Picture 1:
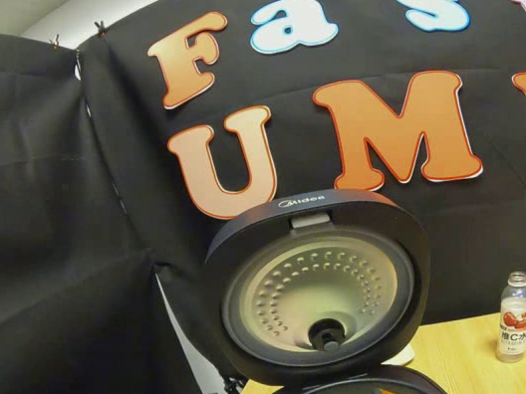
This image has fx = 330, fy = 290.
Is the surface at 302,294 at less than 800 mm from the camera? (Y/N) Y.
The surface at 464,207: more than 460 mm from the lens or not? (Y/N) Y.
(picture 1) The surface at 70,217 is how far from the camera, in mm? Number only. 814
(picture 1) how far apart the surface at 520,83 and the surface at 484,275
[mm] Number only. 594
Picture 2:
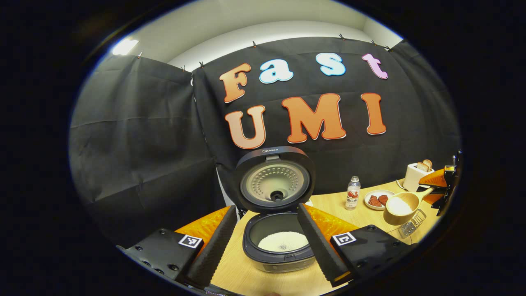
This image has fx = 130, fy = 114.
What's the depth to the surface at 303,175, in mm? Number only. 370
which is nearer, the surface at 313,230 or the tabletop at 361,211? surface at 313,230
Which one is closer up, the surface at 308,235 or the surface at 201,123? surface at 308,235
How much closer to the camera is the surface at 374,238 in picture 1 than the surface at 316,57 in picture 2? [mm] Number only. 379
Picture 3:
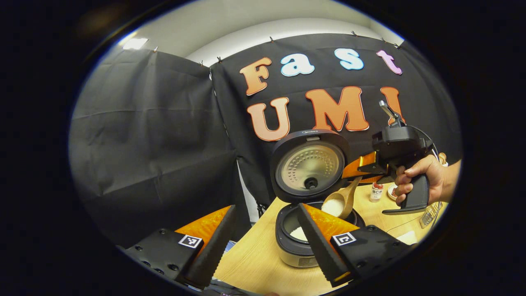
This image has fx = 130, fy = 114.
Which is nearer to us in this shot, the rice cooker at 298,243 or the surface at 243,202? rice cooker at 298,243
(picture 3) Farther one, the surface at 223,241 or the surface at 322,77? surface at 322,77
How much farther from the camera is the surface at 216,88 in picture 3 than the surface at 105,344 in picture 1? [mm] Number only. 357
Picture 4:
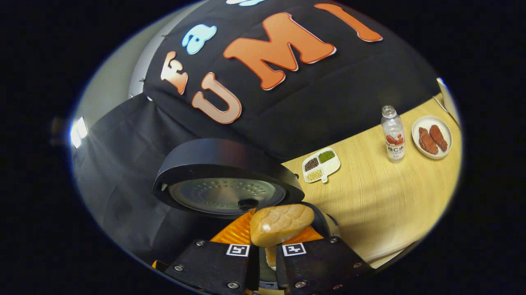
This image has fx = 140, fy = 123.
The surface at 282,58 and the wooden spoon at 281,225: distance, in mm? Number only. 528
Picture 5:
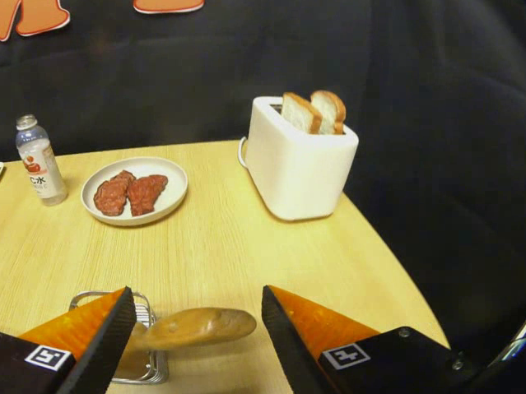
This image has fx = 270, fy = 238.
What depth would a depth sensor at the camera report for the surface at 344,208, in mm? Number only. 460
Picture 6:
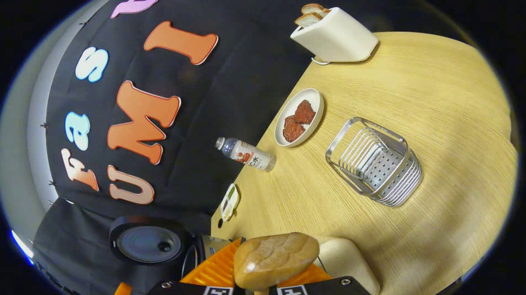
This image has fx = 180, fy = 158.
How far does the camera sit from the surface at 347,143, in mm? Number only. 318
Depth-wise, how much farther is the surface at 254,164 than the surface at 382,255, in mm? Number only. 362
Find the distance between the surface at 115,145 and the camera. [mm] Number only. 605
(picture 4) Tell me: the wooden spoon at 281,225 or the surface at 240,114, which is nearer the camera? wooden spoon at 281,225
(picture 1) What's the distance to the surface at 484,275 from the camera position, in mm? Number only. 643
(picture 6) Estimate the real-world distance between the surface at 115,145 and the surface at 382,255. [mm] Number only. 981
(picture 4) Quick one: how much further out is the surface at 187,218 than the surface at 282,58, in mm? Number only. 323
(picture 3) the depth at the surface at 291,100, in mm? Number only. 807
